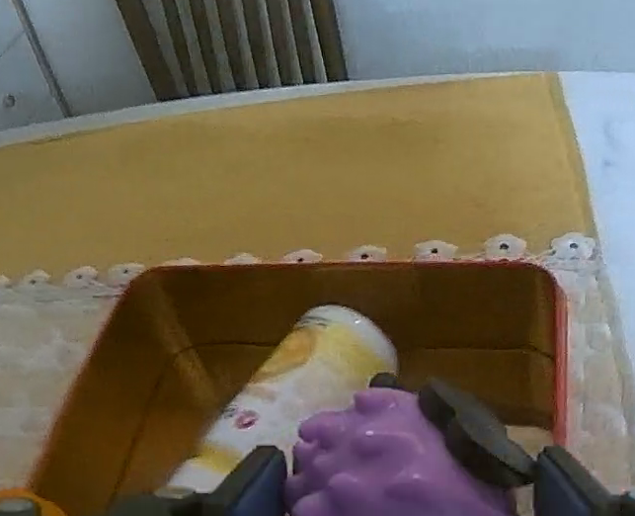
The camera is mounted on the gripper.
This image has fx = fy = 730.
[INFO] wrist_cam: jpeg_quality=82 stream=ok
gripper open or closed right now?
It's closed around the bumpy purple object.

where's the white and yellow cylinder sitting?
in the open bin

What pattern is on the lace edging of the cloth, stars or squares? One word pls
Flowers

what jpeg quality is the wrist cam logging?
82

Range to the can at (296, 396)?
262 mm

